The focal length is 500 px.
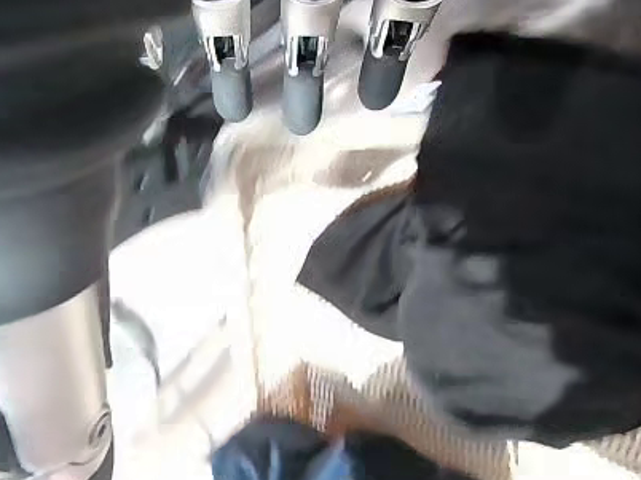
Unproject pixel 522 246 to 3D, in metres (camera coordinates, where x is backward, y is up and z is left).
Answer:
(-0.267, -0.003, -0.097)

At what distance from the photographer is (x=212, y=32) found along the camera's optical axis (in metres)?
0.15

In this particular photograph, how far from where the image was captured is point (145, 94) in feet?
0.22

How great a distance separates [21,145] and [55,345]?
5.2cm

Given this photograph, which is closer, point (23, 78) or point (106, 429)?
point (23, 78)

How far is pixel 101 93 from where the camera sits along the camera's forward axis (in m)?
0.06

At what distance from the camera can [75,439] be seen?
0.381 ft

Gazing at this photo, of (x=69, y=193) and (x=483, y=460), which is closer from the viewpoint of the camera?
(x=69, y=193)

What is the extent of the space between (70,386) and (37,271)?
0.04 metres

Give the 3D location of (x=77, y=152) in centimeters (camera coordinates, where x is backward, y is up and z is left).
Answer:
(-6.1, 1.1, 3.1)

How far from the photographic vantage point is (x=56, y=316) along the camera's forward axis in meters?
0.09

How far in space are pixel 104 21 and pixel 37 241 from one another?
0.03 meters

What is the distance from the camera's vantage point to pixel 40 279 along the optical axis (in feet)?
0.25

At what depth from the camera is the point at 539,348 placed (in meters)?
0.27

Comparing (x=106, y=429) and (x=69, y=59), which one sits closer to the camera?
(x=69, y=59)

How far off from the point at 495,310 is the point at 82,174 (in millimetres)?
244

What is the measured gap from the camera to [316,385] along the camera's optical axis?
0.43 metres

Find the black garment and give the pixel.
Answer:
[597,220]
